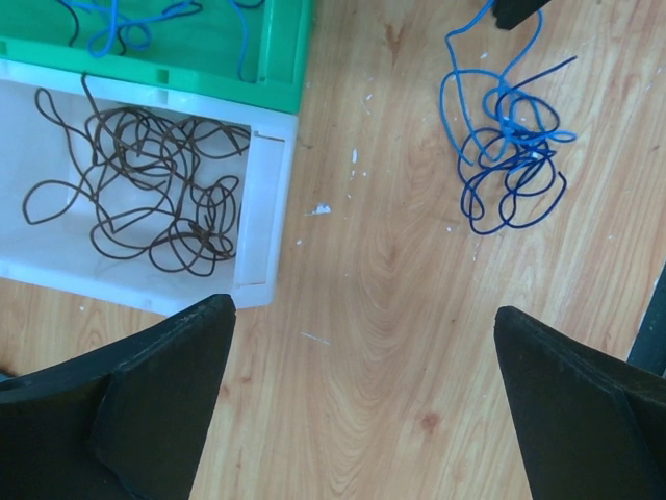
Operator: How far is point (543,176) from me, looking through this camera?
Robot: 27.7 cm
Operator: Quick one: point (521,79) nearer the lens than point (24,360)?
Robot: Yes
Operator: Please tell me the depth of point (278,264) as seen from the camera.
Robot: 29.4 cm
Operator: Q: distance between point (521,79) and point (24,360)?
Robot: 43.2 cm
Operator: How far back from the lens is point (125,92)?
Robot: 23.6 cm
